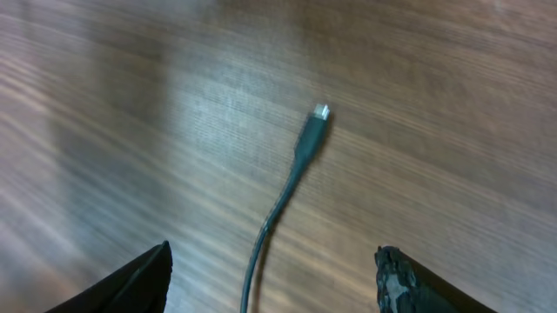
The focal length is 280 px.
6 centimetres — is pixel (362, 255) closer than that to the camera? No.
what is distance of pixel (142, 49) to the camera 19.1 centimetres.
Is distance camera to pixel (312, 243) smaller than 11 centimetres? No.
Need depth of pixel (211, 29) from the camera. 18.1 centimetres.
checking depth order, pixel (495, 43) or pixel (121, 183) nearer the camera? Pixel (495, 43).
From where this photo was taken, how far away is pixel (344, 38)? 16.2 centimetres.
